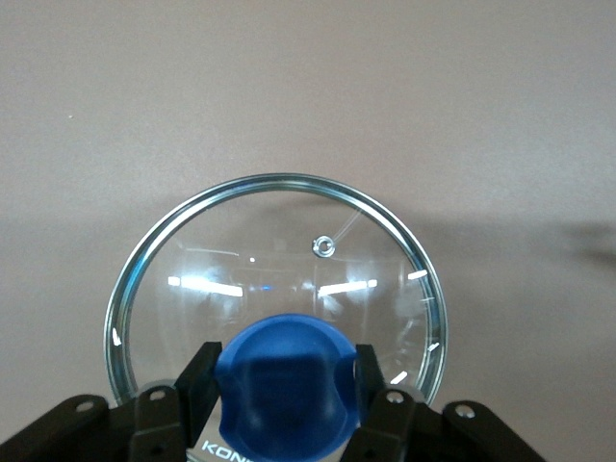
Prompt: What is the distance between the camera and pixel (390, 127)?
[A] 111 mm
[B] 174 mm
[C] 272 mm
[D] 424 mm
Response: [C]

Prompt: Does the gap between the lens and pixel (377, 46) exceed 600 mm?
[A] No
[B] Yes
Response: [A]

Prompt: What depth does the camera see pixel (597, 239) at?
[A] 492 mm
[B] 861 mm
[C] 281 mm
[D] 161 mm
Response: [C]

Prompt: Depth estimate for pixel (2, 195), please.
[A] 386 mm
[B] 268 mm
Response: [B]

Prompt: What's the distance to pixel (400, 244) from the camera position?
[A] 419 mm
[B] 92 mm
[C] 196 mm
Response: [C]

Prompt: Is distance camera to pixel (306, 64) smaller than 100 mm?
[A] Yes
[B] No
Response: [B]

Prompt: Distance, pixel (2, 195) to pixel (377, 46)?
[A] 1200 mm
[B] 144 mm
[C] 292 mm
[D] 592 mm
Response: [C]

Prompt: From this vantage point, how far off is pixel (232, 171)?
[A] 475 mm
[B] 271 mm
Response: [B]

